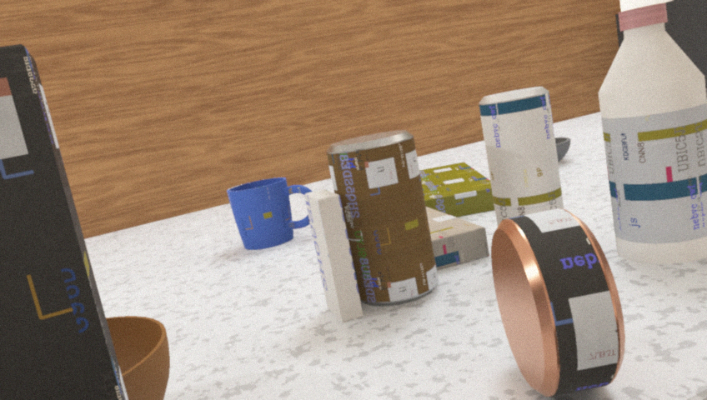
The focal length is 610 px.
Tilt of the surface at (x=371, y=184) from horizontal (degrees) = 90
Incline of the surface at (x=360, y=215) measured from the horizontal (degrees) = 90
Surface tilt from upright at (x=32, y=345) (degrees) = 0
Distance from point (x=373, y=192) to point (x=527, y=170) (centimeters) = 12.2
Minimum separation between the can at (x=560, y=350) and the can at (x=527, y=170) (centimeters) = 13.6
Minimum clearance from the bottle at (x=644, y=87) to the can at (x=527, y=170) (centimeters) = 3.5
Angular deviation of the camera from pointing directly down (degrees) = 80
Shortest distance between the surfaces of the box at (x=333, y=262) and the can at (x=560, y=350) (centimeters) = 12.4
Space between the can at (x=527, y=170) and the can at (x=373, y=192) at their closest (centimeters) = 6.0
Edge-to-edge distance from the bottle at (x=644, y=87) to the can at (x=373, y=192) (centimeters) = 13.7
